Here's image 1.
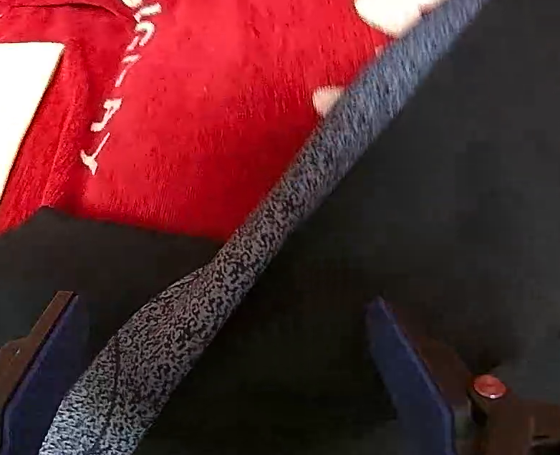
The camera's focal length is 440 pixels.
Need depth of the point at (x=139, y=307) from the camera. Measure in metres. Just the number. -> 0.18
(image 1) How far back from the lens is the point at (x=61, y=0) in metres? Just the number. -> 0.33
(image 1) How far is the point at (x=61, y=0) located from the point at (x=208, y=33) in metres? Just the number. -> 0.17
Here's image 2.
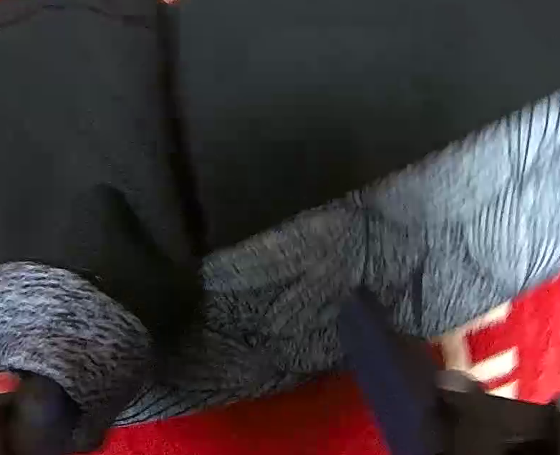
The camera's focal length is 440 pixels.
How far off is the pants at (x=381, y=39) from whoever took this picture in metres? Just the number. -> 0.14
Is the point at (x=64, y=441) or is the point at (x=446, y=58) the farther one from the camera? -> point at (x=446, y=58)
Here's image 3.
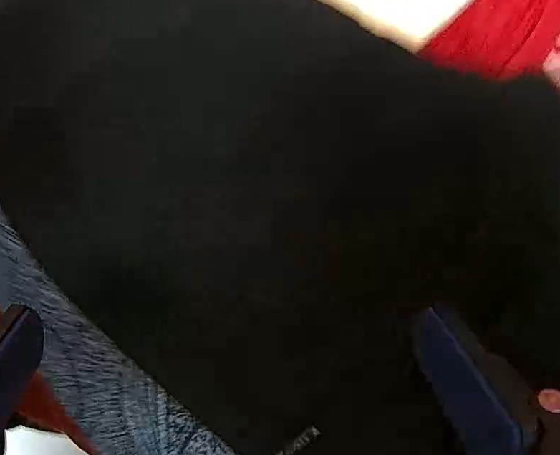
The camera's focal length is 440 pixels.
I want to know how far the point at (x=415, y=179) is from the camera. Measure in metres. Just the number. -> 0.14
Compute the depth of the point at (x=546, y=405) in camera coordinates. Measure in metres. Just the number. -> 0.07
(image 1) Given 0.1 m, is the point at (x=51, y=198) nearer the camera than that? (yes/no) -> no
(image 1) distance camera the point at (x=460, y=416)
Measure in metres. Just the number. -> 0.08
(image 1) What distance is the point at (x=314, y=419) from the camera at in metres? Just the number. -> 0.15
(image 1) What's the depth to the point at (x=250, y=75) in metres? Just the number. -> 0.26
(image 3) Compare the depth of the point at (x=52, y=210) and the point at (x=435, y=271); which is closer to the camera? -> point at (x=435, y=271)
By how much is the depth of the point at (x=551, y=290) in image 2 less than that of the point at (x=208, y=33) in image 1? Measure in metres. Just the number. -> 0.15
